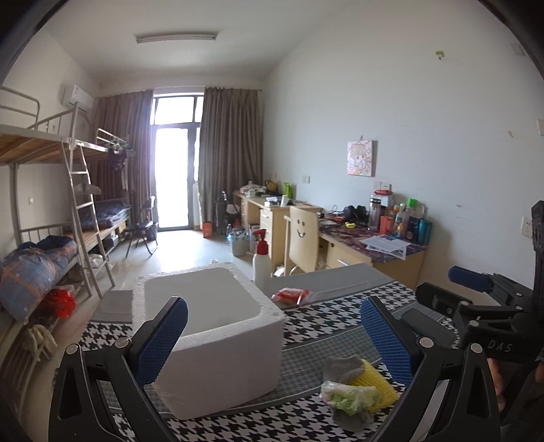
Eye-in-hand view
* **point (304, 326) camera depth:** 43.1 cm
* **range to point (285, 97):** 267.0 cm
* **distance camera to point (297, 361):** 33.2 cm
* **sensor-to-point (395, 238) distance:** 113.0 cm
